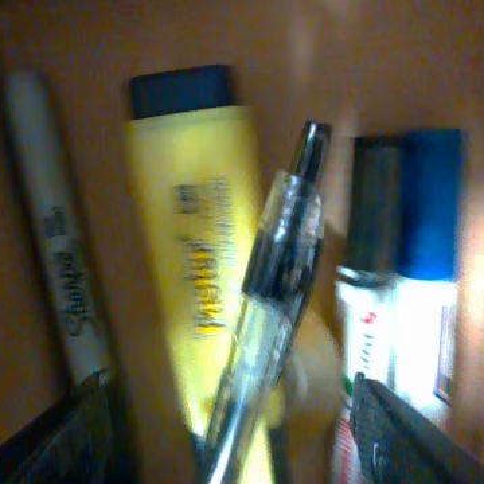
Compute the left/right, up/down and forward/back components of the move to the blue-capped marker at pixel (429,256), in the hand frame. Report lengths in mm. No need to be exact. Return JSON. Use signs: + is right and down and forward.
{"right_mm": 49, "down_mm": -22, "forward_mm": 27}
What lateral correction lines the TCP up with the grey marker at pixel (57,270), in mm? No need to be exact. Return JSON. Use signs: + is right.
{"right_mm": -47}
how far should the hand go to the side and up or down to be in front of the black-capped marker at pixel (373,229)
Report lengths in mm. No need to be exact. Return JSON. Positive means right and down.
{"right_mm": 35, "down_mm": -28}
What's the remaining forward stroke to the black-capped marker at pixel (373,229), in mm? No need to be exact. Return JSON.
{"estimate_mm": 30}
